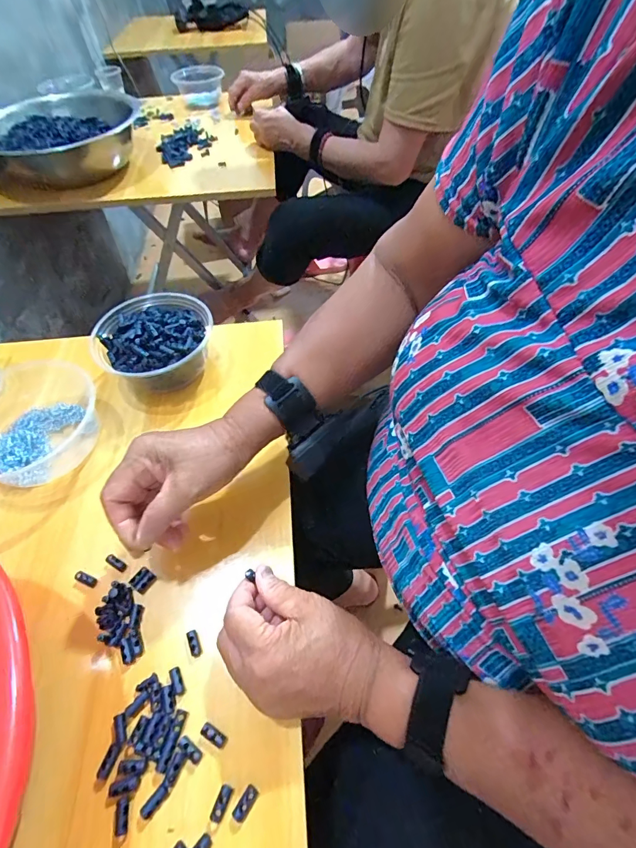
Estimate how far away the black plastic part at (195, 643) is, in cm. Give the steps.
Opposite edges: (191, 630), (197, 658)
True size ≈ 2.3 cm
Size in pixels = √((197 − 191)² + (658 − 630)²) = 29 px
Focal length ≈ 390 px
Depth = focal length × true size / size in pixels = 390 × 2.3 / 29 = 30.9 cm
